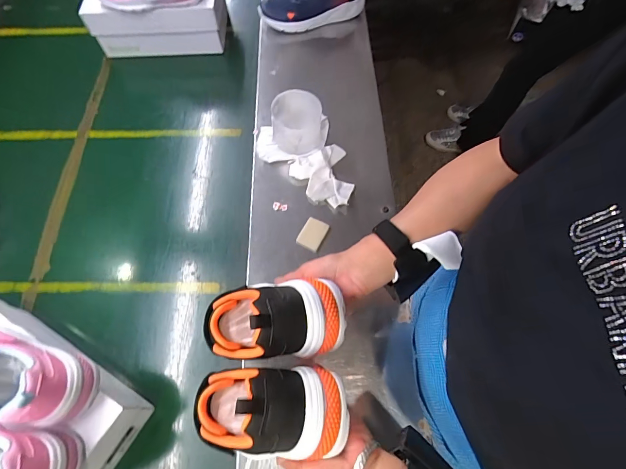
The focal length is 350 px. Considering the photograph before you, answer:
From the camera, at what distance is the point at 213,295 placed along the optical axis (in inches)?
23.56

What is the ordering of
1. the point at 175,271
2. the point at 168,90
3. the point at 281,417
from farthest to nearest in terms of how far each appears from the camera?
the point at 168,90
the point at 175,271
the point at 281,417

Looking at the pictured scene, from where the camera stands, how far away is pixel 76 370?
40.7 centimetres

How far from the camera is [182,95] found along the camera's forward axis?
95.1 cm

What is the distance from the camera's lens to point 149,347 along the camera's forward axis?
0.565 meters

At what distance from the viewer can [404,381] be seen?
56.0 centimetres

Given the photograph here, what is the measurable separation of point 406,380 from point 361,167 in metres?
0.395

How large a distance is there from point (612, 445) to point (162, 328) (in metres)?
0.562

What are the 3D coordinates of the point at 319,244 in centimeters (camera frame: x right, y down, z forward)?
(1.1, 1.8, 61.1)

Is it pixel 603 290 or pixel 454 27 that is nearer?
pixel 603 290

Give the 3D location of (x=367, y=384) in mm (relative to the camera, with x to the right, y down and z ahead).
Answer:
(80, 222, 516)

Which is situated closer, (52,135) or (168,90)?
(52,135)

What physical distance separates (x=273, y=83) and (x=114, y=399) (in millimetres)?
661

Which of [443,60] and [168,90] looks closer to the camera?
[168,90]

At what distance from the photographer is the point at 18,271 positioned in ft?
2.178

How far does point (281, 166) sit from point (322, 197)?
0.360ft

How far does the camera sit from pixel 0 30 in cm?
88.7

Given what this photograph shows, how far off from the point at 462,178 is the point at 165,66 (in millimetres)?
815

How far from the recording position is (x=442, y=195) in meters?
0.374

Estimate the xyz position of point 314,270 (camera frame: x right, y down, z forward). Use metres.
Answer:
(0.002, 0.042, 0.401)

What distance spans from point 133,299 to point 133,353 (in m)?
0.087

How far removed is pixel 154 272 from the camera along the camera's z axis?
0.620 m

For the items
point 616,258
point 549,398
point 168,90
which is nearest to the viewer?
point 616,258
